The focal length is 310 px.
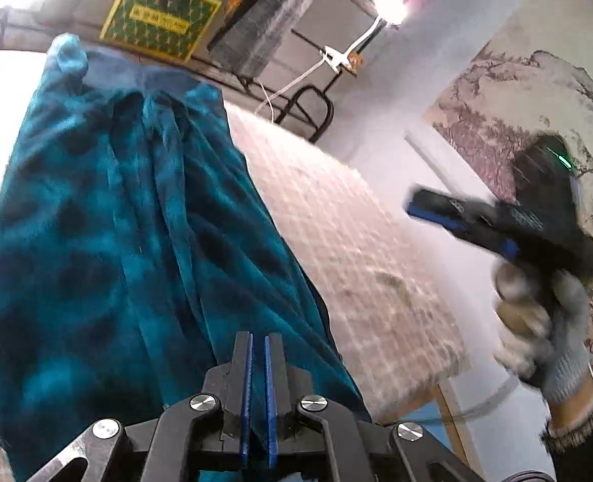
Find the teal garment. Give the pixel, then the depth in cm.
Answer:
[134,246], 21.0 cm

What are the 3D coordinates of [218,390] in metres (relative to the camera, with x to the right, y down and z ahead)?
(-0.023, 0.045, 0.084)

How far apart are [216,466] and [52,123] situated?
32.6cm

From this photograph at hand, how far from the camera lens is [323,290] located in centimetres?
40.0

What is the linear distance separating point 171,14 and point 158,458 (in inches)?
42.88

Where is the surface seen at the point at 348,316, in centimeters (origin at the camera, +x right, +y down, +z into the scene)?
(7.1, 9.8, 40.0)

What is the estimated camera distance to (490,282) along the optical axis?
1039 millimetres

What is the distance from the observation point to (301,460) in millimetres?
64

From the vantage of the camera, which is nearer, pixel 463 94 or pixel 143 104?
pixel 143 104

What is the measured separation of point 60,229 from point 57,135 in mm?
114

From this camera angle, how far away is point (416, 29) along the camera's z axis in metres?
1.401

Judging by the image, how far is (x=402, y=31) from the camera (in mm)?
1478

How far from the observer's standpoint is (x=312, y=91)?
4.807 ft

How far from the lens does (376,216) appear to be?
760mm

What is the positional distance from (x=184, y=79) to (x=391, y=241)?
568 millimetres

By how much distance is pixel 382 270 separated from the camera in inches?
22.22

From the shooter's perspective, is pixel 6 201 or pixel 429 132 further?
pixel 429 132

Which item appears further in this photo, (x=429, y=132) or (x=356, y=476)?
(x=429, y=132)
